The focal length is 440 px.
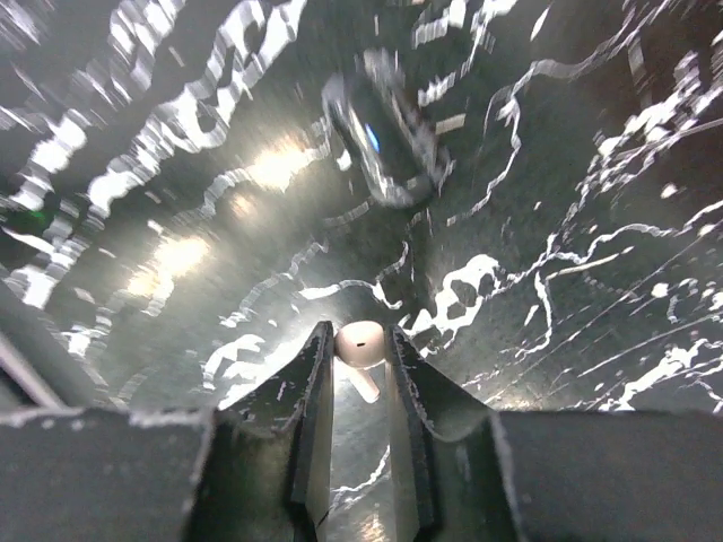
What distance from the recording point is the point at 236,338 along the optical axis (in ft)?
0.76

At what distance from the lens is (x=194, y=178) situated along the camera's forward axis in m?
0.22

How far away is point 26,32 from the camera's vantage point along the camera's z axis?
220 mm

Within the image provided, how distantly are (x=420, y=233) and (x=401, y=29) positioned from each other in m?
0.10

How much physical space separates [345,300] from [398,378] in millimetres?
129

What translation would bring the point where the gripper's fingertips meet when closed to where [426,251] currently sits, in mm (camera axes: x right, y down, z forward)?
(32, -32, 73)

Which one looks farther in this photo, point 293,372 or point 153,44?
point 153,44

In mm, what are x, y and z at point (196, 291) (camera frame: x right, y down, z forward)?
(-89, 8, 230)

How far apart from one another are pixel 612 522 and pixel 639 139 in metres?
0.23

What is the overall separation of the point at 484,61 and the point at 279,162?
0.363 feet

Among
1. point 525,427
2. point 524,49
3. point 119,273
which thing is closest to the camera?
point 525,427

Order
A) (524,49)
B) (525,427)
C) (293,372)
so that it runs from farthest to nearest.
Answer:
(524,49), (293,372), (525,427)

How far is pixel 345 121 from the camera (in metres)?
0.20

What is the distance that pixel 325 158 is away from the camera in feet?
0.72

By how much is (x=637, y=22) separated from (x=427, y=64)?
0.10 metres

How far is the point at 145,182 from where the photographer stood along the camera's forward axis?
0.740ft

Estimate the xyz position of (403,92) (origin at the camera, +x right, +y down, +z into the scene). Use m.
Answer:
(0.017, -0.081, 0.195)

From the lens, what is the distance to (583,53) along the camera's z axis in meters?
0.21

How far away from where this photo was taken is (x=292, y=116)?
0.717ft

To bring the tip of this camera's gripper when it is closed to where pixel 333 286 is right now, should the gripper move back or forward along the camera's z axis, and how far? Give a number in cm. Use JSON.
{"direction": "forward", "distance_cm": 7.7}

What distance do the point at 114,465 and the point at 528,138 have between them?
8.74 inches

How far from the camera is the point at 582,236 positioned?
218 millimetres

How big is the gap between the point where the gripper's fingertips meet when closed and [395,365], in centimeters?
4.2

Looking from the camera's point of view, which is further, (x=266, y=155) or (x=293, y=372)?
(x=266, y=155)

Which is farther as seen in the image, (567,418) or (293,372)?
(293,372)

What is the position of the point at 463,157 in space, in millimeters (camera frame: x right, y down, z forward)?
(48, -58, 217)

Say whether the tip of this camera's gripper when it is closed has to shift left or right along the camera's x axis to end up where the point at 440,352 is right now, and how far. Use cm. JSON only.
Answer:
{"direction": "right", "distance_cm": 4.0}
